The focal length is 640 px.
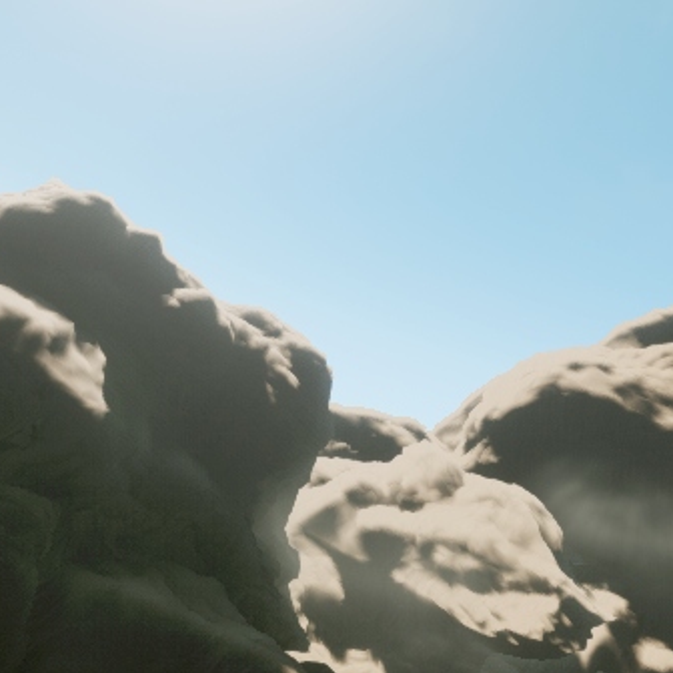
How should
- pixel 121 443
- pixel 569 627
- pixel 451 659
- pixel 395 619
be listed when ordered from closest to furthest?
pixel 121 443, pixel 569 627, pixel 451 659, pixel 395 619

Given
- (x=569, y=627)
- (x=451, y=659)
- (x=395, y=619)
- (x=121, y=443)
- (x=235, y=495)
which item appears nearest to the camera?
(x=121, y=443)

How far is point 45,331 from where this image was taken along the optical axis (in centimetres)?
3705

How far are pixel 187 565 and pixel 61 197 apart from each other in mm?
26877

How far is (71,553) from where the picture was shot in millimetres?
39475

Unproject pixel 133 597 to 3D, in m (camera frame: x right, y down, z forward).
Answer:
(-10.34, 13.67, 36.90)

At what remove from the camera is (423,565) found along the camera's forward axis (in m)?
73.8

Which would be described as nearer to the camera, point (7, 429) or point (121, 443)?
point (7, 429)

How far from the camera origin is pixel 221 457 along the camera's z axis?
164 feet

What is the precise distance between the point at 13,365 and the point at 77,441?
233 inches

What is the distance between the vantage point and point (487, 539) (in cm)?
7221

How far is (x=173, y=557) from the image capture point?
44.9 m

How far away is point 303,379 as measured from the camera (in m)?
59.4

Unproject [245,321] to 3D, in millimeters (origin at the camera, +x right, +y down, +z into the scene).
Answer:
(-7783, -1537, 59989)

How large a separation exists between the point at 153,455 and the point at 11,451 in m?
11.2

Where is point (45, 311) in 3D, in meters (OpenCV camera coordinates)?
(-16.05, -1.58, 38.84)

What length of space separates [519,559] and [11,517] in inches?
2078

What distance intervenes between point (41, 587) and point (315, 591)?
4028cm

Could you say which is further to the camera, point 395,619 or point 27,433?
point 395,619

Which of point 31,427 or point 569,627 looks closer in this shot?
point 31,427

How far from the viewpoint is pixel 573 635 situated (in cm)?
6166

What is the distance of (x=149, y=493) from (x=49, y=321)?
42.5 ft

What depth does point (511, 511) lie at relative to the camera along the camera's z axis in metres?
75.9
